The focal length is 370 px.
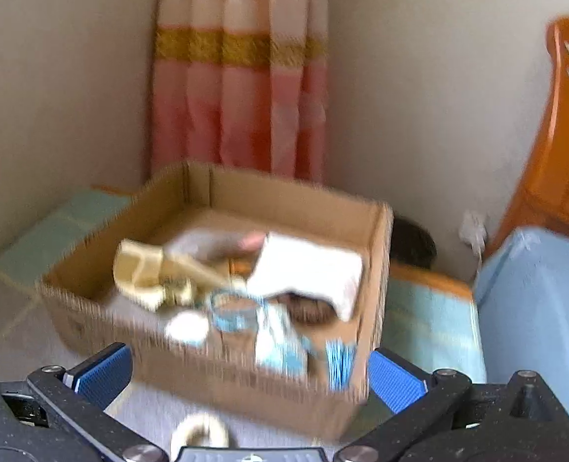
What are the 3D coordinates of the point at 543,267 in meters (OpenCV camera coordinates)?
(0.602, 0.069, 0.693)

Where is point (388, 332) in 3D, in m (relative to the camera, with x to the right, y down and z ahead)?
(0.104, 0.098, 0.342)

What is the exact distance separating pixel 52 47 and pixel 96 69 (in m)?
0.111

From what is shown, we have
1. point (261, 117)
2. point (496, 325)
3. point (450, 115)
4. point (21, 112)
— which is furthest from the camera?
point (450, 115)

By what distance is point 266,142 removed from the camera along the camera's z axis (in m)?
0.706

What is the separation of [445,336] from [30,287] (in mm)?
445

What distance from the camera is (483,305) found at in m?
0.912

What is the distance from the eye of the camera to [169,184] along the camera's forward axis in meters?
0.403

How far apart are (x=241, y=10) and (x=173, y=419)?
0.622 metres

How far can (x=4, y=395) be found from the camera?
6.5 cm

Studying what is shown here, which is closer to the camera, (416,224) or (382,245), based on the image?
(382,245)

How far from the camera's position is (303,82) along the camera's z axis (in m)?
0.735

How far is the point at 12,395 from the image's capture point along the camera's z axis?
0.067 meters

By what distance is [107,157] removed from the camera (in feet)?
1.918

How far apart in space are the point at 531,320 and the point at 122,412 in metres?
0.791

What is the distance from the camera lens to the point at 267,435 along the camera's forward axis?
0.800 ft

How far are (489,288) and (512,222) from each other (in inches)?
7.74

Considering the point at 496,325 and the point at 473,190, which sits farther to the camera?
the point at 473,190

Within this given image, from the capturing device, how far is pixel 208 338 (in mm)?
240

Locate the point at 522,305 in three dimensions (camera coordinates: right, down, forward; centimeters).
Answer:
(56.1, 15.8, 71.5)

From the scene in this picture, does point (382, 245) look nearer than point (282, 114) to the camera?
Yes

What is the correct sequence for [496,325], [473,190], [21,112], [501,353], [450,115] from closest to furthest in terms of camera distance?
[21,112] → [501,353] → [496,325] → [450,115] → [473,190]

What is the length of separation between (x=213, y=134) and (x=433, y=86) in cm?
62.9
